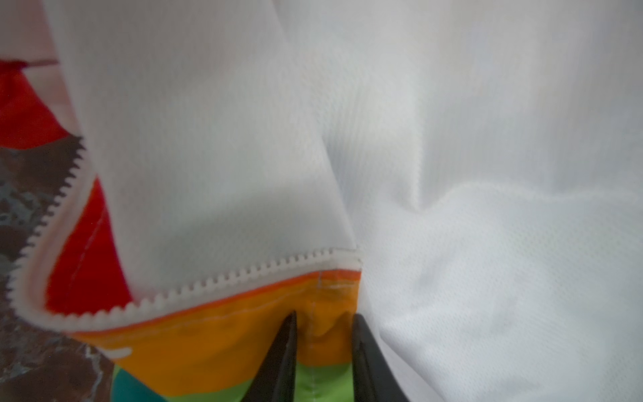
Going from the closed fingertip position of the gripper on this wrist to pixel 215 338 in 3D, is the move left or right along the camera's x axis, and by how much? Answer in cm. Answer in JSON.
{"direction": "left", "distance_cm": 3.3}

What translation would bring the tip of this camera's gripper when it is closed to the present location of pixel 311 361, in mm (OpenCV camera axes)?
(-3, 6, -10)

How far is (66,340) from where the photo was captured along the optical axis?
0.361ft

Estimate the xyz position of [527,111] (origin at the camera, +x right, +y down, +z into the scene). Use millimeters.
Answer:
(72, -29, 79)

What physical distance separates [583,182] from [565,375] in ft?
0.270

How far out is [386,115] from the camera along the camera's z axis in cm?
8.2

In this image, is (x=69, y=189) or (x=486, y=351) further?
(x=486, y=351)

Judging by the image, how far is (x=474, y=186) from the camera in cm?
8.8

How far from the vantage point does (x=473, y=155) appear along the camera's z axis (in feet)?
0.279

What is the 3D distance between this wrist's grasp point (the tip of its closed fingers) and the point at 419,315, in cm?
4.5

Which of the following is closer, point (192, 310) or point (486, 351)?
point (192, 310)

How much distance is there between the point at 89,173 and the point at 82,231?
0.063ft

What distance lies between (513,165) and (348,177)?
0.202 feet

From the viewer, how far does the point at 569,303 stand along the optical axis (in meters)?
0.093

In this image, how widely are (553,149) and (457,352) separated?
8.6 centimetres

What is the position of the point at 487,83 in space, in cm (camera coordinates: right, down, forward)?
(5.8, -3.8, 7.9)

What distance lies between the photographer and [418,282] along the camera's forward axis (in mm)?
97

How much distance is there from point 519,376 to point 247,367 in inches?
4.71

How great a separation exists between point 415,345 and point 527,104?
10.0 centimetres

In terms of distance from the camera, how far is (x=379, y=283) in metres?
0.098

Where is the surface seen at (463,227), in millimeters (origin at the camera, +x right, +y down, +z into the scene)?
(59, 10, 93)

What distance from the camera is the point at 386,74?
8.0cm

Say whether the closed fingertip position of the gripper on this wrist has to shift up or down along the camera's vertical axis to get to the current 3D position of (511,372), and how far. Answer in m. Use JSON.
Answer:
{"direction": "down", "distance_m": 0.022}

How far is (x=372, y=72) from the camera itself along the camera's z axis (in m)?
0.081
